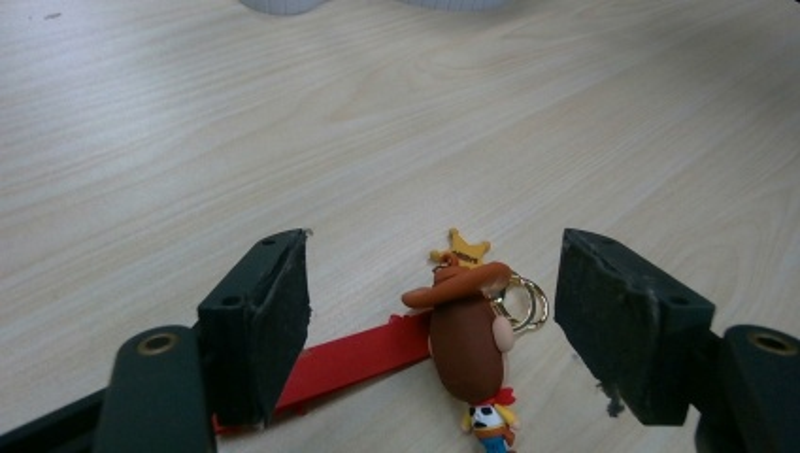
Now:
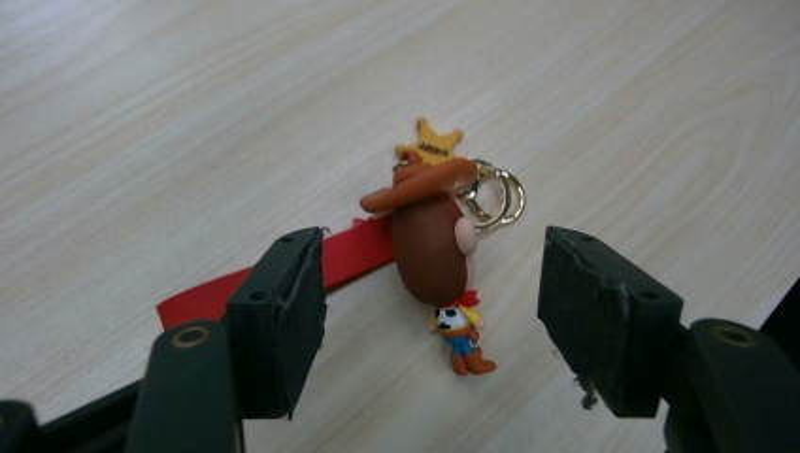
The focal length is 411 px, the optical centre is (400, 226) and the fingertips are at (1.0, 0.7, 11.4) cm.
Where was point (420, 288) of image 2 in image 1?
[457, 383]
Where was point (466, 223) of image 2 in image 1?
[504, 321]
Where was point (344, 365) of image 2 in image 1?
out of view
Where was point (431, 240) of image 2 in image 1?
[469, 335]
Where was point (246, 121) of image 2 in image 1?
[298, 220]
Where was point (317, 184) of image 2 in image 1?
[358, 280]
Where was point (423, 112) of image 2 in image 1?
[454, 224]
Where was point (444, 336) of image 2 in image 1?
[478, 437]
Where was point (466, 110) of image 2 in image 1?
[492, 225]
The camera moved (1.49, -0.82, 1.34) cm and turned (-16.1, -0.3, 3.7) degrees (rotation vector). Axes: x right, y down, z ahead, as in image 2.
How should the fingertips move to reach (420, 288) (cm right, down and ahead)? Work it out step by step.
Match in image 1: (457, 383)
Lens distortion: small
With the camera's turn undone = (457, 383) rotated by (16.1, 0.3, -3.7) degrees = (461, 257)
Disparity in x = 461 − 420 = 41 px
Pixels from centre = 461 − 400 = 61 px
Depth = (focal length × move right − pixels from centre × move ahead) / disparity = (411 × 1.49 − 61 × 1.34) / 41 = (612.39 − 81.74) / 41 = 530.65 / 41 = 12.9 cm
Right of the camera = (x − centre x) × depth / focal length = (420 − 400) × 12.9 / 411 = 0.6 cm
Down from the camera = (y − centre y) × depth / focal length = (288 − 226) × 12.9 / 411 = 1.9 cm
From the fingertips = (right, down, depth) − fingertips = (0.6, 1.9, 12.9) − (1.0, 0.7, 11.4) = (-0.4, 1.2, 1.5) cm
Would closing now pinch that exact spot? maybe
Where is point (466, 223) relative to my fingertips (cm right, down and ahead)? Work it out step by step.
Match in image 1: (504, 321)
Lens distortion: small
With the camera's turn undone = (504, 321) rotated by (16.1, 0.3, -3.7) degrees = (506, 197)
Disparity in x = 506 − 466 = 40 px
Pixels from centre = 506 − 400 = 106 px
Depth = (focal length × move right − pixels from centre × move ahead) / disparity = (411 × 1.49 − 106 × 1.34) / 40 = (612.39 − 142.04) / 40 = 470.35 / 40 = 11.8 cm
Right of the camera = (x − centre x) × depth / focal length = (466 − 400) × 11.8 / 411 = 1.9 cm
Down from the camera = (y − centre y) × depth / focal length = (223 − 226) × 11.8 / 411 = -0.1 cm
From the fingertips = (right, down, depth) − fingertips = (1.9, -0.1, 11.8) − (1.0, 0.7, 11.4) = (0.9, -0.8, 0.4) cm
Would closing now pinch that exact spot? maybe
